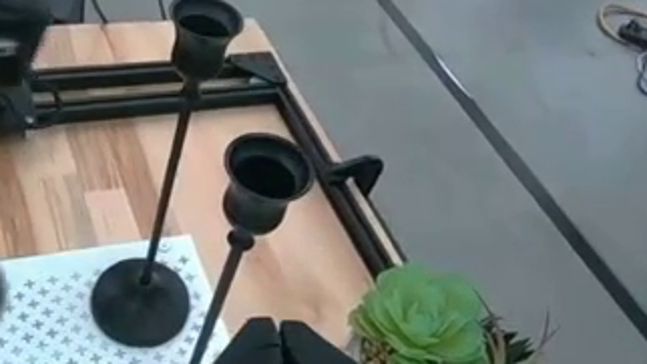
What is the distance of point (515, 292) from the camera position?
6.634 feet

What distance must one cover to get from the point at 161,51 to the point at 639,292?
185.5cm

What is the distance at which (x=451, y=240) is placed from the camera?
209.1 centimetres

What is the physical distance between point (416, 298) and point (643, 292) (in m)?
1.94

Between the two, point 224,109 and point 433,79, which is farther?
point 433,79

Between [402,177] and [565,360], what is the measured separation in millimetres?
731

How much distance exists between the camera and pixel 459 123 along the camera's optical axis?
2527mm

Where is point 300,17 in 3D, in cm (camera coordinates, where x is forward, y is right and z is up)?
(273.3, -10.5, 66.6)

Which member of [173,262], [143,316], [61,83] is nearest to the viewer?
[143,316]

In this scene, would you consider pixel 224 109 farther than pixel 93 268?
Yes

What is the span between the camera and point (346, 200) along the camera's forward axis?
2.508 feet

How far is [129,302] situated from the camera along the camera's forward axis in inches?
16.67

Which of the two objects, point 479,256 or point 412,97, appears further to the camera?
point 412,97

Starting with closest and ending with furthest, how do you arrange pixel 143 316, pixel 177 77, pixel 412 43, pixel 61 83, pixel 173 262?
pixel 143 316
pixel 173 262
pixel 61 83
pixel 177 77
pixel 412 43

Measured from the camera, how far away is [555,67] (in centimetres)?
302.6

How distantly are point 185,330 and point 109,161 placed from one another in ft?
1.06

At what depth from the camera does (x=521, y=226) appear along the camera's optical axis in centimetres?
223.5

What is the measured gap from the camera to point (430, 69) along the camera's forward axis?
2.74 metres

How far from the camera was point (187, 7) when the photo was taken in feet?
0.94

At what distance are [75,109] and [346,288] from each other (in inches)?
14.42

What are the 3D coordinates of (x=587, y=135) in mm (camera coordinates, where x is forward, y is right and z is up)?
(2719, 995, 169)

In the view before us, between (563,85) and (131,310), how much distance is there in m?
2.79

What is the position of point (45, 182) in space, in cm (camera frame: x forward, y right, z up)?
(65.3, -29.2, 0.1)
